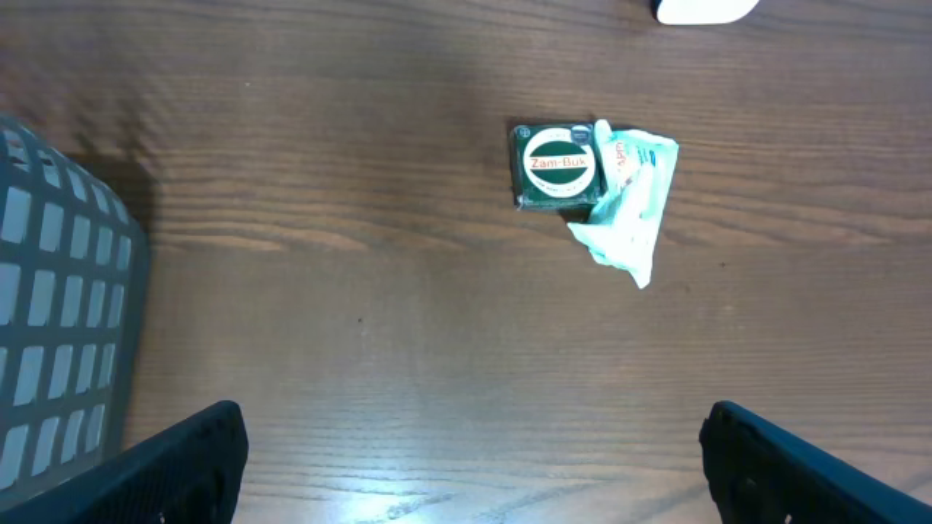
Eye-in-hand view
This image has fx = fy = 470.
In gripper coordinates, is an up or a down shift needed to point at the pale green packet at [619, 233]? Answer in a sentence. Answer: In the gripper frame, the vertical direction toward the pale green packet at [619, 233] is down.
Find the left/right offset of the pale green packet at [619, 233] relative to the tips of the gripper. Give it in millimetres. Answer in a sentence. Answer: Seen from the wrist camera, the pale green packet at [619, 233] is offset from the fingertips by 110 mm to the right.
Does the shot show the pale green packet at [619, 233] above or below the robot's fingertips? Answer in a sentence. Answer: The pale green packet at [619, 233] appears above the robot's fingertips in the shot.
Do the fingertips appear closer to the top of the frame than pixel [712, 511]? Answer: Yes.
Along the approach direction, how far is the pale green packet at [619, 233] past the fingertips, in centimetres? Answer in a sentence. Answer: Depth-wise, along the approach, the pale green packet at [619, 233] lies in front of the fingers by 25.0 cm.
